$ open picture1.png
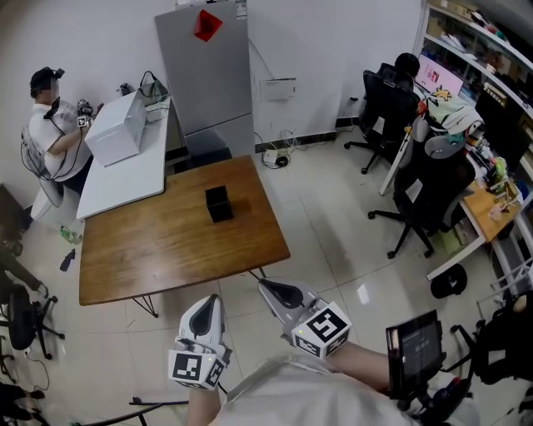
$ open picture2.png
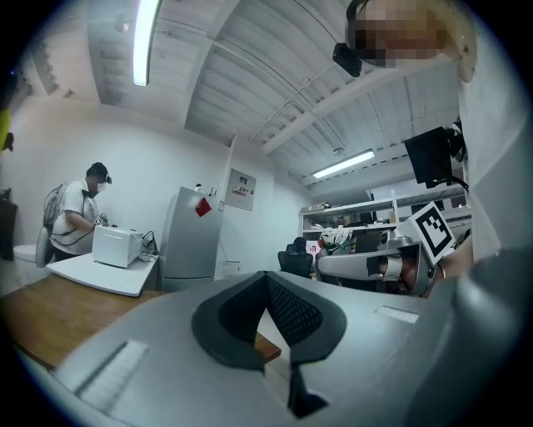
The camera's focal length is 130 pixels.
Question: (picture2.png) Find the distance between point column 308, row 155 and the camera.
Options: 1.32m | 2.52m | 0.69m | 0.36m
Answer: 2.52m

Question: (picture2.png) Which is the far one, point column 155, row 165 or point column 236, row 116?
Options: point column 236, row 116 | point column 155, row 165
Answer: point column 236, row 116

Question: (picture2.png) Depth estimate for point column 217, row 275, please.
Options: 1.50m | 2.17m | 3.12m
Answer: 1.50m

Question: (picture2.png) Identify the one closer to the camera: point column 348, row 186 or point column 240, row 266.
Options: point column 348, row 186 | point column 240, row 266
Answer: point column 240, row 266

